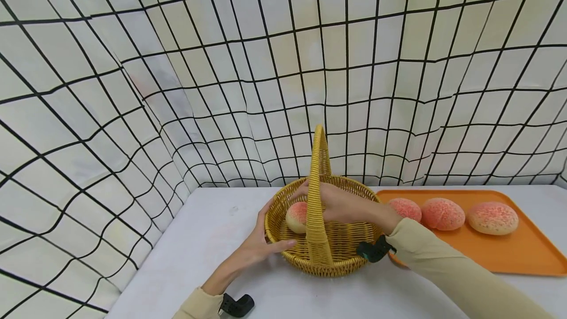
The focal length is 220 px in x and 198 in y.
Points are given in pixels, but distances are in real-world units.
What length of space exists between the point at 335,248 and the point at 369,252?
135 mm

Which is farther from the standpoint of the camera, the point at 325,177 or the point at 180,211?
the point at 180,211

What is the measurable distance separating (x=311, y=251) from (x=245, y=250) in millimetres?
141

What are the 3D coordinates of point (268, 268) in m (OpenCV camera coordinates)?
(-0.051, 0.251, 0.445)

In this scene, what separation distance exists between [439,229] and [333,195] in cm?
28.6

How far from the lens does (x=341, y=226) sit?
50.5cm

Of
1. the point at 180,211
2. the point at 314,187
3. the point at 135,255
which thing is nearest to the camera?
the point at 314,187

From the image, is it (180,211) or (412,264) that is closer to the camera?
(412,264)

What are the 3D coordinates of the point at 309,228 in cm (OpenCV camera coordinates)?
(2.1, 10.4, 29.2)

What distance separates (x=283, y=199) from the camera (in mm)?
534

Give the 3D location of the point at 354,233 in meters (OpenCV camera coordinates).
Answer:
(0.137, 0.187, 0.486)

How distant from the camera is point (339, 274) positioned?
0.414 metres

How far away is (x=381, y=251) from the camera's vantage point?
13.21 inches

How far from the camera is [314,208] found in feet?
0.931

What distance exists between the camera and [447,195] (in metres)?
0.552

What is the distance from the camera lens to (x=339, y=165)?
25.06 inches

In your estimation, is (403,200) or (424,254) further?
(403,200)

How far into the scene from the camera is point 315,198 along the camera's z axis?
28.3 cm

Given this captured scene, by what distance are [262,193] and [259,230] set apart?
22.7 cm

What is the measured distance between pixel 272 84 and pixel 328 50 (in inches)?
5.41

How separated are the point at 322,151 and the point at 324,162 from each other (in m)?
0.043

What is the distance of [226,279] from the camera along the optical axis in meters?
0.364

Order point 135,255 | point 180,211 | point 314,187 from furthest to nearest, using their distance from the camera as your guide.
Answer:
point 180,211
point 135,255
point 314,187
